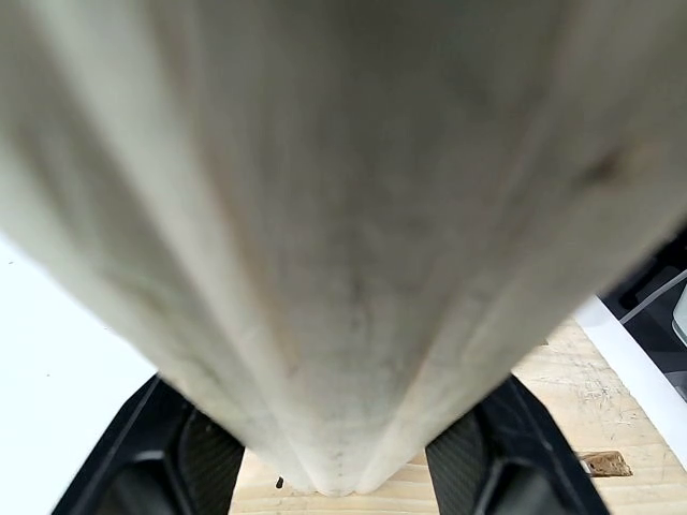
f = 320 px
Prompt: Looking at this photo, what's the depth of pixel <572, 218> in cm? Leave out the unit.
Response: 3.7

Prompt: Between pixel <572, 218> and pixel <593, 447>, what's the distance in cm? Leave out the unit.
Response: 19.8

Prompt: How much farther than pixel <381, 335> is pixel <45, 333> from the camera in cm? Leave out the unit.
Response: 18.9

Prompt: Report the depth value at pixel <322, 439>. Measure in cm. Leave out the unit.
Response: 6.4

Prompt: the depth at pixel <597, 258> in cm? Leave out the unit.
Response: 4.0

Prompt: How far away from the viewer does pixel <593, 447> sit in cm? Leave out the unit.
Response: 17.3

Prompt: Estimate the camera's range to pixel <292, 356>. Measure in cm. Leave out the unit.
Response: 5.1

